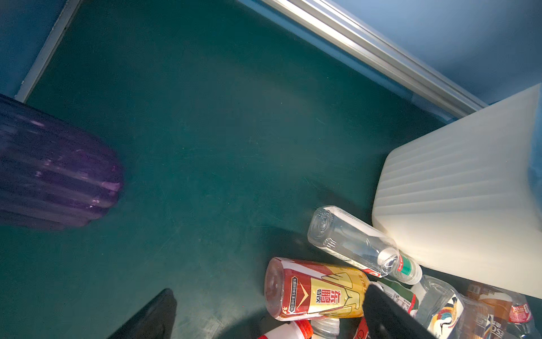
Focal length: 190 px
I wonder if the spot at pixel x=471, y=39 is further away from the camera than the spot at pixel x=456, y=114.
No
I'd like the distance from the camera to the spot at pixel x=283, y=236.
30.2 centimeters
Need depth of the spot at pixel x=383, y=213 from the camera.
32.0 centimeters
From the camera, how far is the spot at pixel x=417, y=310?
31.4 centimeters
Does the spot at pixel x=422, y=285 appear deeper in the image than the spot at pixel x=113, y=82?
Yes
Estimate how far the spot at pixel x=422, y=285 lies from the spot at pixel x=283, y=236 in the physical scene.
26.5 centimeters
